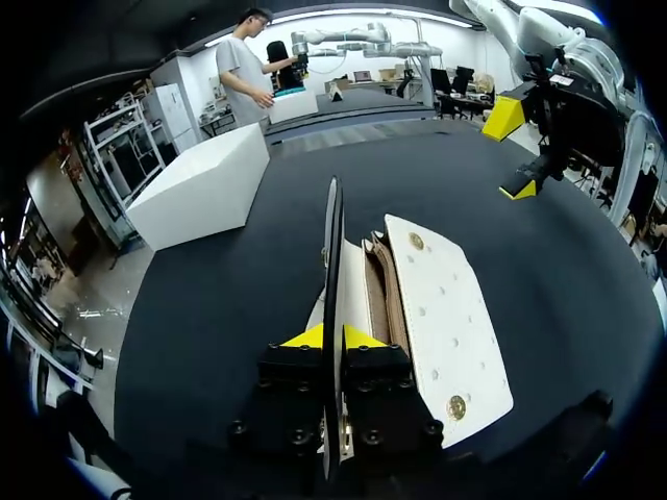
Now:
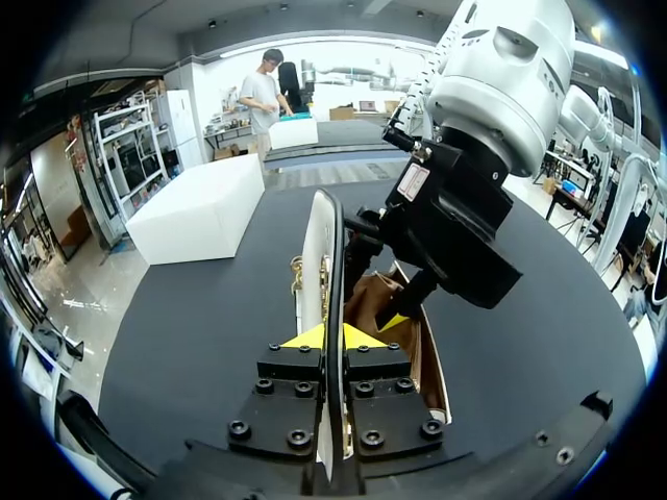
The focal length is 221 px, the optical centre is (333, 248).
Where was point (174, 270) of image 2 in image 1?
[181, 251]
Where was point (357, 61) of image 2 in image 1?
[349, 30]
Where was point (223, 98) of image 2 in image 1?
[214, 86]
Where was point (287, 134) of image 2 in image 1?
[285, 107]
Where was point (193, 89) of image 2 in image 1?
[182, 81]
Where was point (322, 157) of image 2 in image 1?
[325, 124]
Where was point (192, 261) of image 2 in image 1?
[199, 239]
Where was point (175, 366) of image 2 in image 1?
[189, 353]
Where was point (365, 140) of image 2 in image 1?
[366, 105]
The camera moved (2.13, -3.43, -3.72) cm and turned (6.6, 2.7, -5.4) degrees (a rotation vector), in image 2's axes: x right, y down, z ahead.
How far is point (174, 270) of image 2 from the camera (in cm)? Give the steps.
Match in image 1: (181, 251)
Lens distortion: too large to triangulate
Depth ≈ 45.6 cm
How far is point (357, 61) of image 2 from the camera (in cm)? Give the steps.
Match in image 1: (349, 30)
Lens distortion: too large to triangulate
Depth ≈ 105.6 cm
